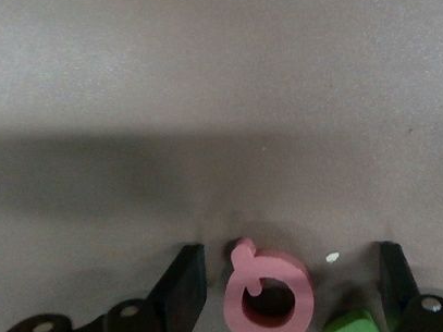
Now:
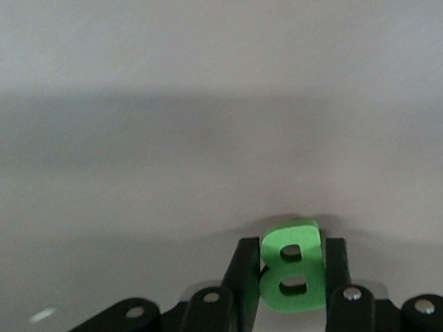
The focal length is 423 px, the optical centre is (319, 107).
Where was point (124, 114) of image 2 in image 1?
[428, 21]
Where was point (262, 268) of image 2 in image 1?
on the gripper
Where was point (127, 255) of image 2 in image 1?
[438, 176]
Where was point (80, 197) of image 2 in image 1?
[382, 114]
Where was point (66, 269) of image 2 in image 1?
[370, 195]
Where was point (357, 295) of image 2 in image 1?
on the gripper
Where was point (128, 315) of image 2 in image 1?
on the gripper
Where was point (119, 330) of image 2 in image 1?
on the gripper
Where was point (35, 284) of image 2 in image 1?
[335, 214]
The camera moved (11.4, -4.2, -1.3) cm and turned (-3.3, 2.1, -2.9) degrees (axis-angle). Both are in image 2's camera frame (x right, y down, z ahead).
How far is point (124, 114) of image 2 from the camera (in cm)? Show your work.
Same point in image 1: (428, 21)
Lens distortion: small
Corrected for the turn = (428, 21) rotated by (3.3, -2.1, 2.9) degrees = (418, 1)
Shift in x = 418 - 124 = 294 px
Pixels from centre = 418 - 319 = 99 px
Depth = (focal length · move right - pixels from centre · move ahead) / shift = (423 · 11.4 - 99 · (-1.3)) / 294 = (4822.2 - (-128.7)) / 294 = 4950.9 / 294 = 16.8 cm
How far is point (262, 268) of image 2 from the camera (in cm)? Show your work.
Same point in image 1: it moves with the camera, so can't triangulate
Depth ≈ 15.1 cm
